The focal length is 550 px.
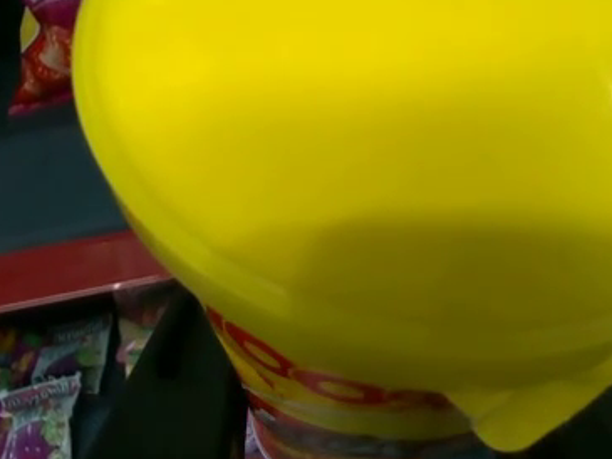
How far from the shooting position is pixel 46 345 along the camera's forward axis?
2.612 feet

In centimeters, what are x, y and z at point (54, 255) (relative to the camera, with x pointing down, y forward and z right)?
(1.7, 35.5, -16.1)

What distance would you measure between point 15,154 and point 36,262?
0.430 feet

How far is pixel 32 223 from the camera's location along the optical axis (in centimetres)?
37.5

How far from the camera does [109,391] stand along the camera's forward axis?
28.76 inches

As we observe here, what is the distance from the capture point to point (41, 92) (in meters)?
0.476

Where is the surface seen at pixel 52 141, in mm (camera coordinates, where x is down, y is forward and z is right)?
(-71, 448, -204)

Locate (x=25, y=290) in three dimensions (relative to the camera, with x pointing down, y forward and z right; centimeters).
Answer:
(4.0, 36.1, -18.2)

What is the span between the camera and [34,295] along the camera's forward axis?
14.23 inches

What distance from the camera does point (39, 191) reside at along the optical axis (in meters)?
0.400

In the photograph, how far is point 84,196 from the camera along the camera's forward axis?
15.17 inches

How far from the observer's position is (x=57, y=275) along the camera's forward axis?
35.7 centimetres

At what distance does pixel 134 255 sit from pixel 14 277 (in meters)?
0.082

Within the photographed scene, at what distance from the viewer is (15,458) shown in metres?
0.672
